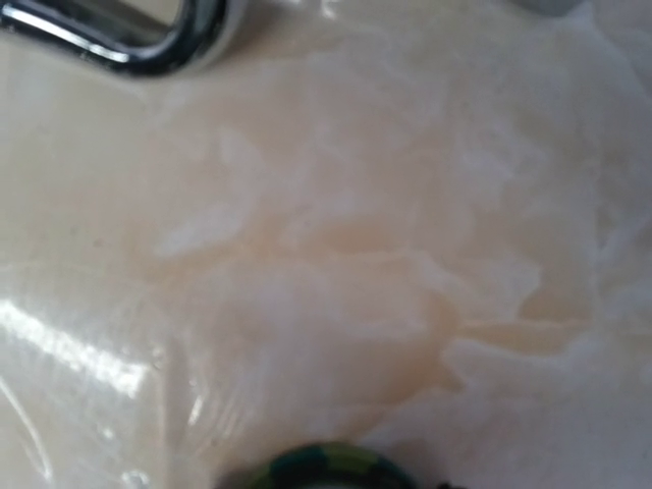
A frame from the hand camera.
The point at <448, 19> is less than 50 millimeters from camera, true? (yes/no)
No.
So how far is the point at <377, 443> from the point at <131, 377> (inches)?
1.9 inches.
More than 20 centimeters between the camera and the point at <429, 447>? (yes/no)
No.
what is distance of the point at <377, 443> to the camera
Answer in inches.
3.7 inches.
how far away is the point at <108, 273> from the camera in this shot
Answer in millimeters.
92 millimeters.
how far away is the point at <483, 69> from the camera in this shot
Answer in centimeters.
8.9 centimeters.
